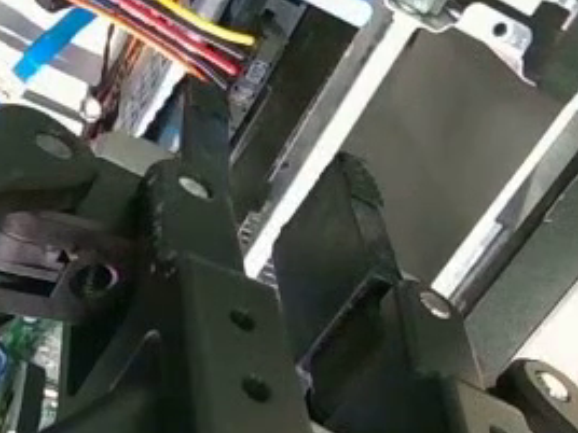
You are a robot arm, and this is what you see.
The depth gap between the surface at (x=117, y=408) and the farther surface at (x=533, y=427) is 4cm.
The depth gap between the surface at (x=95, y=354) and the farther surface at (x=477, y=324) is 10cm.
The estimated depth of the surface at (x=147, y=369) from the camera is 9cm.
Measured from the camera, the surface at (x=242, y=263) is 11cm away.
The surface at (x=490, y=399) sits 11cm from the camera.
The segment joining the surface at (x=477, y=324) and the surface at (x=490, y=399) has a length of 11cm.
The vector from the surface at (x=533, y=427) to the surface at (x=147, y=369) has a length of 6cm.
